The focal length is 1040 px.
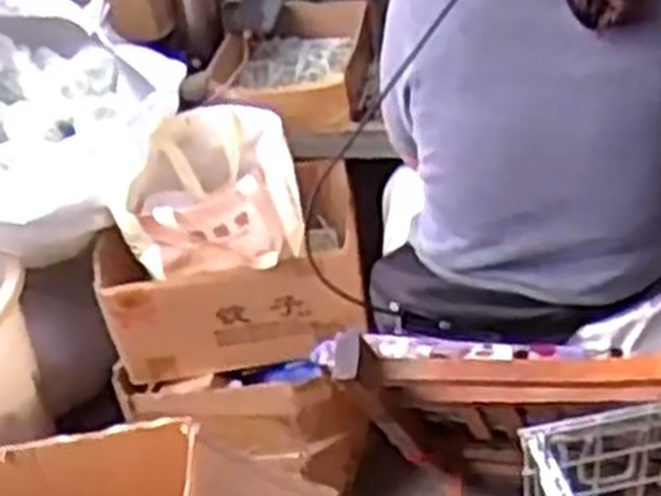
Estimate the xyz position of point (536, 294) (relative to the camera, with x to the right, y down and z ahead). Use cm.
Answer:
(23.1, 5.2, 115.2)

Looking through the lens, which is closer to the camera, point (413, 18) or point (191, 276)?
point (413, 18)

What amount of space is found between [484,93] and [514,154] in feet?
0.235

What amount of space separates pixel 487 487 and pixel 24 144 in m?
0.851

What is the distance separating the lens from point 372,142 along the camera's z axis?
1557 millimetres

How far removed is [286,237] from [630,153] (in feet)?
1.724

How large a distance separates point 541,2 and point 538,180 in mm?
180

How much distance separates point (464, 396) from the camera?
1.017 meters

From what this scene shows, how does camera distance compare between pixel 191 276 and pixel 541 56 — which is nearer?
pixel 541 56

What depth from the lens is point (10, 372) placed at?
1.484 meters

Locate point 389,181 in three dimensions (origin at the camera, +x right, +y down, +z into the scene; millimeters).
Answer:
(88, -96, 1532)

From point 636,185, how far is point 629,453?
291mm

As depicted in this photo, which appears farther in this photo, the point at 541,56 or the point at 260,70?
the point at 260,70

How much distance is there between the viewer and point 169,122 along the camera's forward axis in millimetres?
1468

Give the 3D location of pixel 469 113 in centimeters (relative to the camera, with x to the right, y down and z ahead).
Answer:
(14.7, -14.1, 109.8)

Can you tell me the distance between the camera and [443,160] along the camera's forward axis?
1113mm

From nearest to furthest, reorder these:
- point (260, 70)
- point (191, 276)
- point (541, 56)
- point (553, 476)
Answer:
point (553, 476)
point (541, 56)
point (191, 276)
point (260, 70)

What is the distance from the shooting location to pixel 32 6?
1.523 meters

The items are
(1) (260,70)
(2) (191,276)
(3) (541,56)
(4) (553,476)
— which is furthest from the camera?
(1) (260,70)

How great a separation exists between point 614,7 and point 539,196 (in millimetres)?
209

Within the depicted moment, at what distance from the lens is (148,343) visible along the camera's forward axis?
59.21 inches

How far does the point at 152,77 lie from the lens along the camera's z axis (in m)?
1.532

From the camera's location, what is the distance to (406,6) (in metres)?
1.118
